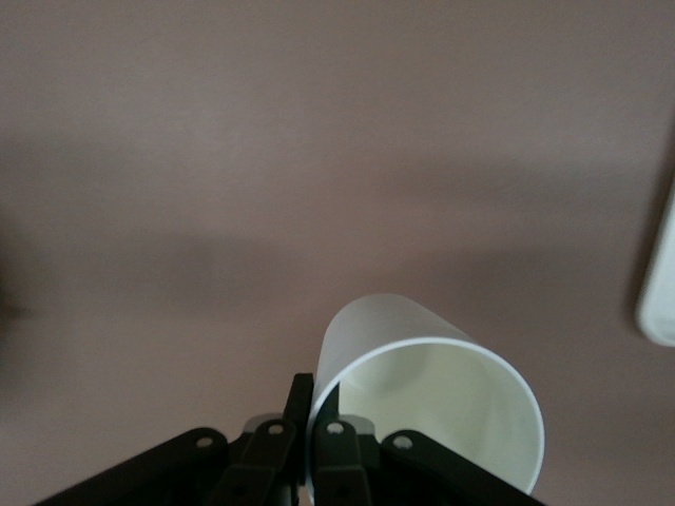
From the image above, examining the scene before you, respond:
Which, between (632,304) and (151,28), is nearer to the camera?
(151,28)

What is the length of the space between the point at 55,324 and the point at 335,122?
31.3cm

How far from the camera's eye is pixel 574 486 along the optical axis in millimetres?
404

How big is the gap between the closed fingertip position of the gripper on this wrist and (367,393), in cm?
6.0

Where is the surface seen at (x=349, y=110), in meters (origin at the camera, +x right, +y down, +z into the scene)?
(0.007, -0.116, 0.322)

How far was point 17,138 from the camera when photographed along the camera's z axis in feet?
1.092

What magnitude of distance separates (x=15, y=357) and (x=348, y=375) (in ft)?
1.159

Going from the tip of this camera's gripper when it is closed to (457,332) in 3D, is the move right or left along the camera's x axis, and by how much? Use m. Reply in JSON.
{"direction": "right", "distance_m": 0.050}

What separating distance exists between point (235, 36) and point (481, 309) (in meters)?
0.301

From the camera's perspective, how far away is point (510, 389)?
5.71 inches

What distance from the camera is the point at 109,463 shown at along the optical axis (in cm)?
41.0

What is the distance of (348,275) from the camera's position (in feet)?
1.165

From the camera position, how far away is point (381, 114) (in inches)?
12.68

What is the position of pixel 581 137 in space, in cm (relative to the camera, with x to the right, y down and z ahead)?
(19.2, -9.6, 32.3)

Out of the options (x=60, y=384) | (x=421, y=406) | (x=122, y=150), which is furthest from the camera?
(x=60, y=384)

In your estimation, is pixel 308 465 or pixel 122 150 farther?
pixel 122 150

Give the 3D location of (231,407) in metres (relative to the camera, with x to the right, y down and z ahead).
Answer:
(-0.105, 0.144, 0.390)

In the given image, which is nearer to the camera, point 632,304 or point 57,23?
point 57,23

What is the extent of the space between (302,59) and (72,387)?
36.7cm

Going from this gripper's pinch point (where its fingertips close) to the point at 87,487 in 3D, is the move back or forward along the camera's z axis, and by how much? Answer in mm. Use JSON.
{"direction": "back", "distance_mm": 70}

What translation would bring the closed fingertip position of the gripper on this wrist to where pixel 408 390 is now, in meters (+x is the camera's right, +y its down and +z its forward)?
(0.046, 0.007, 0.049)

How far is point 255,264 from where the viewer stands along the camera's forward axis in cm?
35.5

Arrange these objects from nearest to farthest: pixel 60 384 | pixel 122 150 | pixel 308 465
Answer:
pixel 308 465 → pixel 122 150 → pixel 60 384

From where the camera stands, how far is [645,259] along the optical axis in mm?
346

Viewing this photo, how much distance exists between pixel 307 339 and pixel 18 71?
0.318 m

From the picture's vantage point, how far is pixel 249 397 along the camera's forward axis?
15.22 inches
